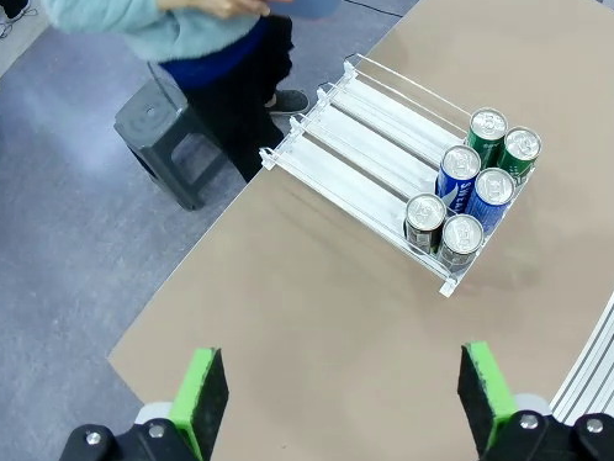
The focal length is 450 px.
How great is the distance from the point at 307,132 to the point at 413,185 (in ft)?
0.677

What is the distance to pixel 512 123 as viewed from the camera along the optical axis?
69.0 centimetres

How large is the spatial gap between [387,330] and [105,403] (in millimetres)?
1410

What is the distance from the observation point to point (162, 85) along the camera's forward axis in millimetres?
1490

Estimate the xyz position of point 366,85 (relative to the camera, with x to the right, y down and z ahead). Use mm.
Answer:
(105, -260, 763)

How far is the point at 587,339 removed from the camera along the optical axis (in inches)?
21.95

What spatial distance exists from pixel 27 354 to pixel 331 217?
1727mm

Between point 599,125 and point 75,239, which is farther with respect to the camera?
point 75,239

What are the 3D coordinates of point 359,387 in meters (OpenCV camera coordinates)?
(0.072, 0.226, 0.609)

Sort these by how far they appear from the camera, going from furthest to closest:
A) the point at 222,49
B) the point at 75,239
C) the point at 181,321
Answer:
1. the point at 75,239
2. the point at 222,49
3. the point at 181,321

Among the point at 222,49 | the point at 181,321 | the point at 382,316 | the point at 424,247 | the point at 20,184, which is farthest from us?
the point at 20,184

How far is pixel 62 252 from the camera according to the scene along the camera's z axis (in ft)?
5.989

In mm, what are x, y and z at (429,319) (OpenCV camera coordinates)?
(177, 131, 620)

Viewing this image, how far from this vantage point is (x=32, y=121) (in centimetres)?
218.3

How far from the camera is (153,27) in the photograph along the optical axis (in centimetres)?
70.8

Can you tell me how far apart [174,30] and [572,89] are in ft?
2.446

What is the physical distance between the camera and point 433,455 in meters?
0.555

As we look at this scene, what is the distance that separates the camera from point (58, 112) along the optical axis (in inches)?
84.71

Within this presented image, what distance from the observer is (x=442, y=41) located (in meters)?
0.771

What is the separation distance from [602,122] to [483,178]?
359mm

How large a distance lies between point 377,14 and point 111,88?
4.676 ft

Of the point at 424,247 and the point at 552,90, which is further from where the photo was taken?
the point at 552,90

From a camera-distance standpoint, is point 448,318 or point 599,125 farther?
point 599,125
